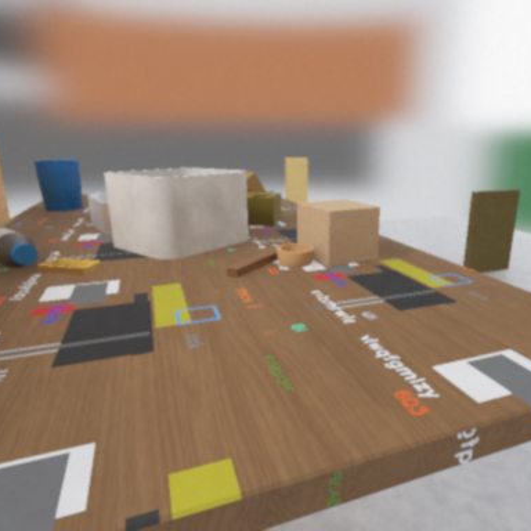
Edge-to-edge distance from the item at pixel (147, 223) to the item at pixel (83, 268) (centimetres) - 7.8 centimeters
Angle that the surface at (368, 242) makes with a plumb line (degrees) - 0°
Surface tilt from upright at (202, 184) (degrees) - 0°
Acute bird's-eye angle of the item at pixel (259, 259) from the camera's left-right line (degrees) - 57°
